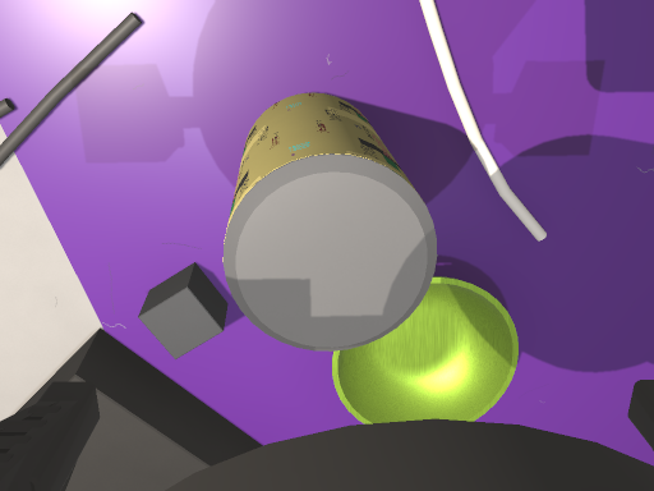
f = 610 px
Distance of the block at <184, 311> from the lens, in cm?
28.9cm.

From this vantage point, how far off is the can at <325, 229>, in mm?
178mm.

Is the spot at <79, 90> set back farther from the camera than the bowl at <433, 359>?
No.

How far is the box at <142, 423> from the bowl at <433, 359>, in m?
0.158m.

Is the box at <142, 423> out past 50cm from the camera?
No.

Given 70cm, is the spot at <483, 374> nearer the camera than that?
Yes.

